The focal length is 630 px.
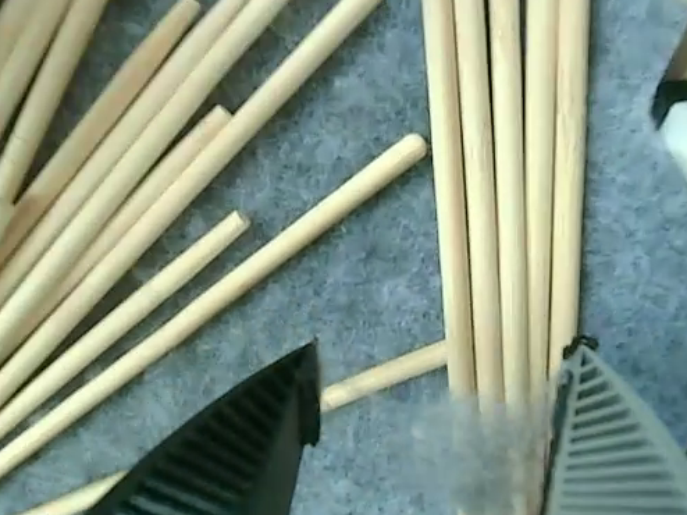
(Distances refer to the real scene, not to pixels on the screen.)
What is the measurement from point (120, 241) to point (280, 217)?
0.119 ft

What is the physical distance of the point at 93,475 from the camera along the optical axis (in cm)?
16.1

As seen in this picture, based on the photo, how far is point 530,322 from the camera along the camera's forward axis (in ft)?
0.452

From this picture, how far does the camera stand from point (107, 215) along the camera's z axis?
13.7 centimetres

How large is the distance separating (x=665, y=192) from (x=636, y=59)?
27 mm

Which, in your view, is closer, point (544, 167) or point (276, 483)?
point (276, 483)

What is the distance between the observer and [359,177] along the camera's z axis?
134 millimetres

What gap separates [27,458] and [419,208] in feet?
0.389

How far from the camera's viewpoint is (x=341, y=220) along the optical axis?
0.452 ft

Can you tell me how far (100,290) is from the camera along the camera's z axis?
143 millimetres

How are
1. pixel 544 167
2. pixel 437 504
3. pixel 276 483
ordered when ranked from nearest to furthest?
pixel 276 483, pixel 544 167, pixel 437 504

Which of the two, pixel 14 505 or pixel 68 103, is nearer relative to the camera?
pixel 68 103

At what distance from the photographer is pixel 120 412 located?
15.5cm

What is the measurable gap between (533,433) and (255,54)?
0.347 feet

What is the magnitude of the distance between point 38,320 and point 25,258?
16 millimetres

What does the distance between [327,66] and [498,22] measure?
0.034 meters

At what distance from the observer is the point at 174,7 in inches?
4.96

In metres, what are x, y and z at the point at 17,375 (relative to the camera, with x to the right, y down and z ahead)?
(-0.078, 0.028, 0.150)

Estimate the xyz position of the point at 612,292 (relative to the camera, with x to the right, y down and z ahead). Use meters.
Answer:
(0.058, 0.008, 0.136)

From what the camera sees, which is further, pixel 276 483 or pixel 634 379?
pixel 634 379

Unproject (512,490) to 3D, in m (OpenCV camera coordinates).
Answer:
(0.041, 0.057, 0.154)

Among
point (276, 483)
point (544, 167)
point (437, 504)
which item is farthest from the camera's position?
point (437, 504)

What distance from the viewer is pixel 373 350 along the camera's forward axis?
0.146m
